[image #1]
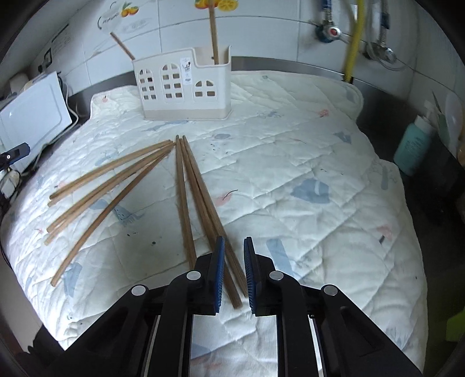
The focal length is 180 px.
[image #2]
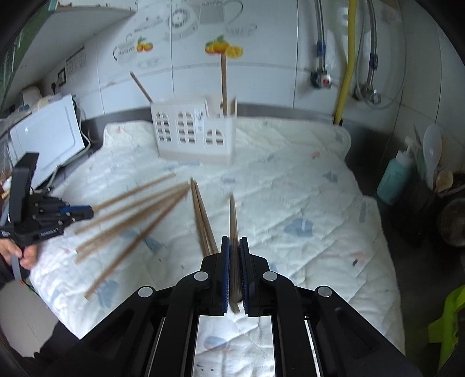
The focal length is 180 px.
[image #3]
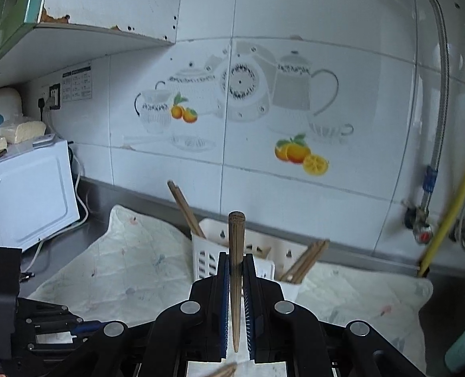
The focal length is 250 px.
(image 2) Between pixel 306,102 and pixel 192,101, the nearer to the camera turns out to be pixel 192,101.
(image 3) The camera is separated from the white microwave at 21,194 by 43.5 centimetres.
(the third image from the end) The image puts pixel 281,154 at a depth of 22.9 centimetres.
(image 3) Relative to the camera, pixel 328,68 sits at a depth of 35.1 centimetres.
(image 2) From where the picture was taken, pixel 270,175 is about 35.1 centimetres away.
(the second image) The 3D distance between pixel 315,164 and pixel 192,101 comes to 31.0 centimetres.
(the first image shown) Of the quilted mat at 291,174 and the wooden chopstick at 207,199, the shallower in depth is the wooden chopstick.
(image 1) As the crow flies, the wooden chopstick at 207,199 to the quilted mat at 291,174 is 10.3 centimetres.
